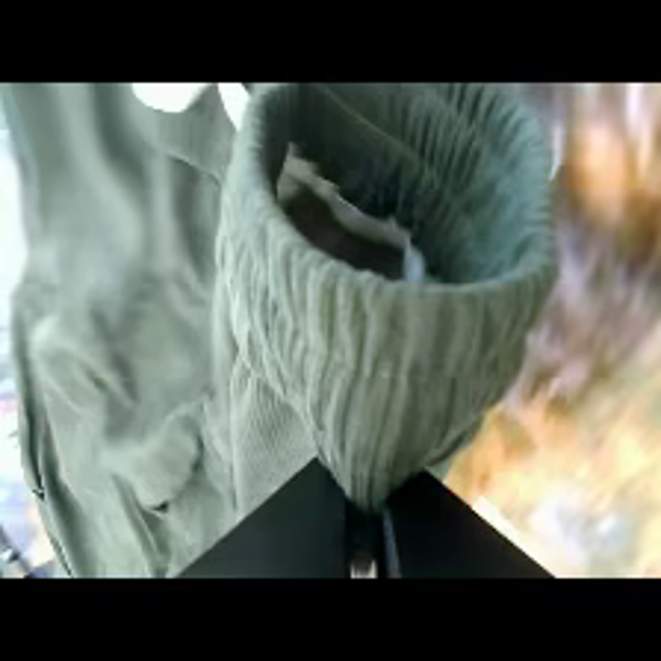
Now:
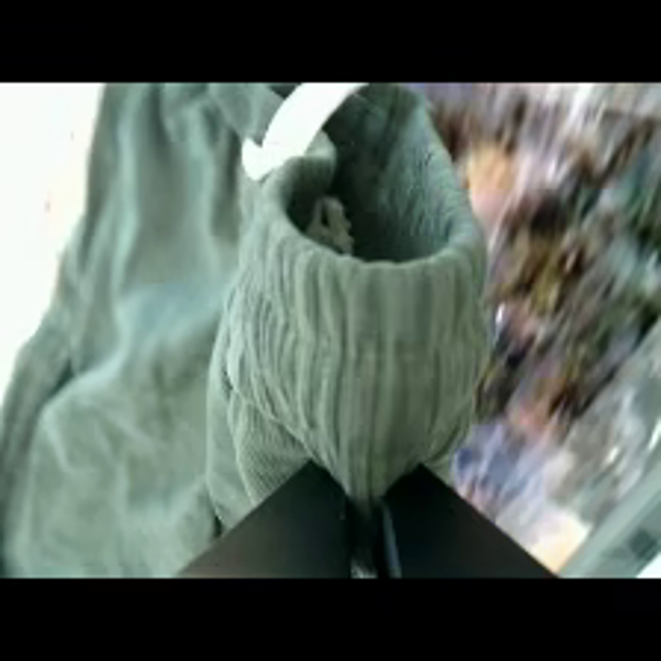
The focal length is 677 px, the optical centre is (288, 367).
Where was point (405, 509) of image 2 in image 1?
on the gripper
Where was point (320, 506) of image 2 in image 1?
on the gripper
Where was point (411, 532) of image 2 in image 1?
on the gripper
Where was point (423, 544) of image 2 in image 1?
on the gripper
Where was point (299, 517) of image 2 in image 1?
on the gripper
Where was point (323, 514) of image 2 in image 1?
on the gripper
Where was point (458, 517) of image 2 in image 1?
on the gripper
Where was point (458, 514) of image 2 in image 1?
on the gripper
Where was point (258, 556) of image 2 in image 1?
on the gripper
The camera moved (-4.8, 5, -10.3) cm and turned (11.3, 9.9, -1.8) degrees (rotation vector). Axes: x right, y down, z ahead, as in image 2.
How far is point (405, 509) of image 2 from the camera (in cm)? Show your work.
Same point in image 1: it moves with the camera, so can't triangulate
Depth ~ 12.1 cm
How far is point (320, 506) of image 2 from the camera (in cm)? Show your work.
Same point in image 1: it moves with the camera, so can't triangulate
Depth ~ 12.2 cm
